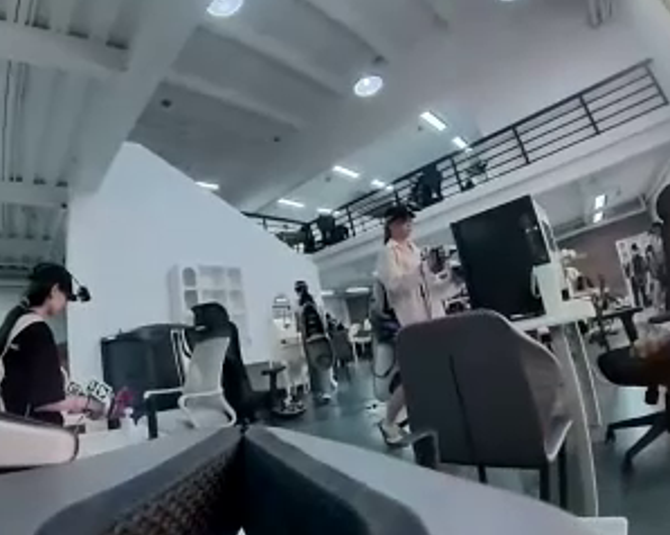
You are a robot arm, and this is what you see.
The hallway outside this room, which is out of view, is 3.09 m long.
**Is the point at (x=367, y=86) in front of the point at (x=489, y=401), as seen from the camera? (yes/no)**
No

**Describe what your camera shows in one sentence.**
A tilted, somewhat blurry view of a large indoor workspace with office chairs, people wearing dark caps, white walls and an upper level with a dark railing.

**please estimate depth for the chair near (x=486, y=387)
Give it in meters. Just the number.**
0.84

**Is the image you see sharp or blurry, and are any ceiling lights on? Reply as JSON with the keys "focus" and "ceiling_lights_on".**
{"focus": "blurry", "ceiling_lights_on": true}

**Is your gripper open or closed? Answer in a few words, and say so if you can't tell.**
Can't tell from this view

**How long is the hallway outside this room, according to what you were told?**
The hallway is 3.09 m long.

